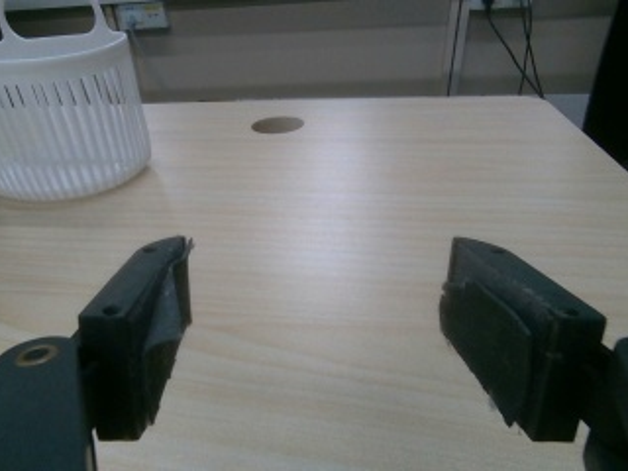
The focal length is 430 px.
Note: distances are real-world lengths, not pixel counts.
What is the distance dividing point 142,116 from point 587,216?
0.298m

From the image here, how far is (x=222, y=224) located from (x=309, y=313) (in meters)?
0.093

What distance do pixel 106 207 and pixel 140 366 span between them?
245mm

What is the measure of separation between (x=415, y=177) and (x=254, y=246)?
0.128m

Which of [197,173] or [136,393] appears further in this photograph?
[197,173]

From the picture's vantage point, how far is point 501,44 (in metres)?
1.422

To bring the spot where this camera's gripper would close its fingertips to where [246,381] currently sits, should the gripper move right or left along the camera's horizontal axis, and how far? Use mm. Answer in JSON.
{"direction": "left", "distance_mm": 25}

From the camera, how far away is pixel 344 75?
154.4cm

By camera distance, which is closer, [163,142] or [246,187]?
[246,187]

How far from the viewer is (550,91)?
4.891 feet

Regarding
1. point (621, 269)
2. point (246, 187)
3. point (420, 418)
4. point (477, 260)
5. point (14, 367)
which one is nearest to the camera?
point (14, 367)

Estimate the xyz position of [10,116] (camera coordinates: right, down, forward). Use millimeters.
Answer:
(-188, -74, 248)

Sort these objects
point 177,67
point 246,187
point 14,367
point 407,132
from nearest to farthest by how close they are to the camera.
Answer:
point 14,367 < point 246,187 < point 407,132 < point 177,67

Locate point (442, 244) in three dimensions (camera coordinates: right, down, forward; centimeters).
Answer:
(6.8, 0.5, 23.3)

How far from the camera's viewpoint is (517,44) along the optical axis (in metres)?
1.413

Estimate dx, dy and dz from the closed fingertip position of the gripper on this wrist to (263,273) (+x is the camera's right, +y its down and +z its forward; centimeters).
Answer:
(-2.5, 1.1, 10.2)

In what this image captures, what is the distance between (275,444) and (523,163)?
10.30 inches

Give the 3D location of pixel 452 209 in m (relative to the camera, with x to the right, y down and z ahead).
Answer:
(0.082, -0.016, 0.262)

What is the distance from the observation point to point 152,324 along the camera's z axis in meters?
0.073

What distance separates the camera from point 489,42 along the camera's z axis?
1.421 m

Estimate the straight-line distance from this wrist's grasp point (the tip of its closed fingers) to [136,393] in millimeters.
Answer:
57

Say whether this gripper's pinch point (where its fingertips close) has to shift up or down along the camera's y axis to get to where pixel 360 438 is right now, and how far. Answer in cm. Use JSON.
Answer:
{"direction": "down", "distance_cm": 5.9}

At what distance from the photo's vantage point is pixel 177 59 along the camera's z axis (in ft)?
5.149

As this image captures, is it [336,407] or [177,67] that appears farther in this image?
[177,67]

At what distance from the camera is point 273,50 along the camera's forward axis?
4.984ft

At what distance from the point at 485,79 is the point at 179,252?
161.8 centimetres

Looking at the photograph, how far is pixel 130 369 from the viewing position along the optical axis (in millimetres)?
64
